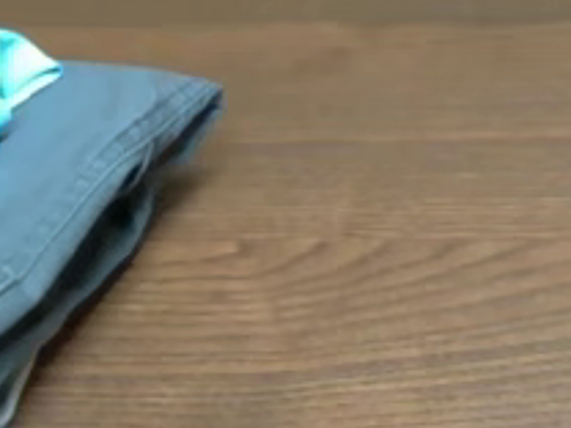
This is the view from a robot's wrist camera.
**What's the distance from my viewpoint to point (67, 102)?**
40.1 centimeters

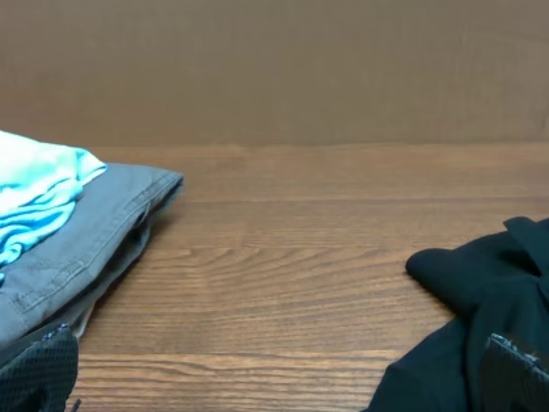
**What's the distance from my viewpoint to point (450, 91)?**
56.8 centimeters

